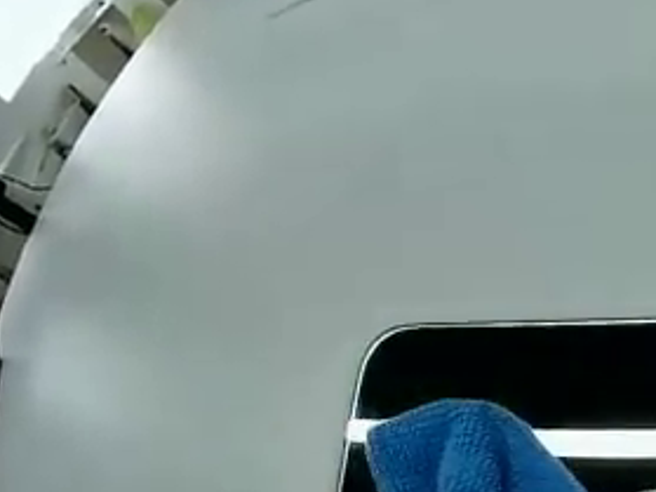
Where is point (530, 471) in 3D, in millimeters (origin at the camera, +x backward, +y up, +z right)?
(-96, -51, 44)

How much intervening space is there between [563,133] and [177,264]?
0.23 meters

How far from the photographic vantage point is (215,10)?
0.63 meters

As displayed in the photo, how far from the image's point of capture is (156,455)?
0.23m

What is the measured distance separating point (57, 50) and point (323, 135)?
4299 mm

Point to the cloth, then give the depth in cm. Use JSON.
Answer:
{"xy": [466, 474], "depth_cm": 9.7}

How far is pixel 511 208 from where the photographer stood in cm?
17.5

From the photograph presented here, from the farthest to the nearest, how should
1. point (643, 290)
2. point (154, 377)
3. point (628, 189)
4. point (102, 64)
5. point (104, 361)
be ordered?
point (102, 64)
point (104, 361)
point (154, 377)
point (628, 189)
point (643, 290)

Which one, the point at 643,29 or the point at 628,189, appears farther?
the point at 643,29

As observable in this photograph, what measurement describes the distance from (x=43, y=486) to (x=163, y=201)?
0.24 meters

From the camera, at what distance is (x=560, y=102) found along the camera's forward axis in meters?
0.19

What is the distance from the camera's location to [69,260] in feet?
1.55

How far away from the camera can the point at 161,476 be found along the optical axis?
22.0 centimetres

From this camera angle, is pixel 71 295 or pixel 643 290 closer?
pixel 643 290

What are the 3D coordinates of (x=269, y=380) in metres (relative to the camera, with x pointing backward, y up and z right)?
(-0.205, -0.056, -0.026)

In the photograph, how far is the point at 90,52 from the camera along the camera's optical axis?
348.5 cm

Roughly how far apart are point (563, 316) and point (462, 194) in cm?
7.1

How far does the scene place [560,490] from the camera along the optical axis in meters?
0.09
